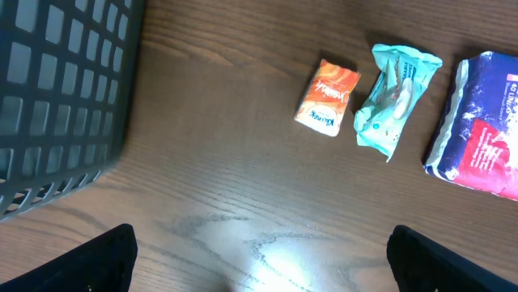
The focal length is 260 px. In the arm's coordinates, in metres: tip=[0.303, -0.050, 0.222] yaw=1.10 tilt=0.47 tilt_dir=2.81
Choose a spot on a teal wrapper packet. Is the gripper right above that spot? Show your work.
Teal wrapper packet: at (409, 67)
Where the gripper would land: (273, 175)
Error right in the image ≈ 0.141 m
Error up in the image ≈ 0.118 m
Image right, in the arm's axes = (cos(yaw), sin(yaw)) = (cos(1.10), sin(1.10)) = (0.454, 0.891)
Image up, in the arm's axes = (-sin(yaw), cos(yaw)) = (-0.891, 0.454)
Move = error right × image right + error up × image up = 0.141 × (0.454, 0.891) + 0.118 × (-0.891, 0.454) = (-0.041, 0.179) m
Goal = tip + move = (0.303, -0.050) + (-0.041, 0.179) = (0.262, 0.129) m
Length of the move = √((-0.041)² + 0.179²) = 0.184 m
Lined up (within 0.02 m)? 0.184 ≥ 0.02, so no
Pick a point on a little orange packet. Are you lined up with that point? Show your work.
Little orange packet: at (320, 112)
Where the gripper would land: (273, 175)
Error right in the image ≈ 0.052 m
Error up in the image ≈ 0.072 m
Image right, in the arm's axes = (cos(yaw), sin(yaw)) = (cos(1.10), sin(1.10)) = (0.454, 0.891)
Image up, in the arm's axes = (-sin(yaw), cos(yaw)) = (-0.891, 0.454)
Move = error right × image right + error up × image up = 0.052 × (0.454, 0.891) + 0.072 × (-0.891, 0.454) = (-0.041, 0.079) m
Goal = tip + move = (0.303, -0.050) + (-0.041, 0.079) = (0.262, 0.029) m
Length of the move = √((-0.041)² + 0.079²) = 0.089 m
Lined up (within 0.02 m)? 0.089 ≥ 0.02, so no
